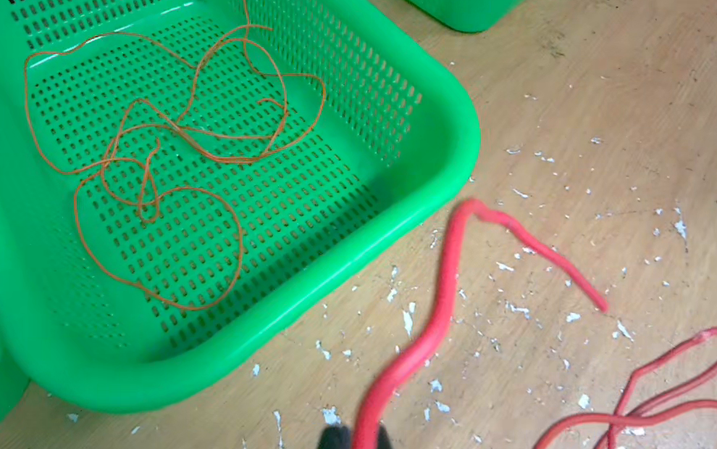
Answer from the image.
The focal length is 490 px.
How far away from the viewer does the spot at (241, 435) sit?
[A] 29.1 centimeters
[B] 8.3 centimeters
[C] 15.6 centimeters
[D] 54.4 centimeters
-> A
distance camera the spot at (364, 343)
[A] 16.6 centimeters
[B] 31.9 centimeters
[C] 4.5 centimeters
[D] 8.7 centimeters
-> B
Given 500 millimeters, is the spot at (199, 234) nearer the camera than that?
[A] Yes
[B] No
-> A
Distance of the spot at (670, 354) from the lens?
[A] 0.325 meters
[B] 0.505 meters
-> A
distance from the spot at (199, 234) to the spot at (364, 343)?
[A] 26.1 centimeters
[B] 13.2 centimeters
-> B
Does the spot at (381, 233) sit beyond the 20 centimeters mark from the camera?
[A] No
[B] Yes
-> B
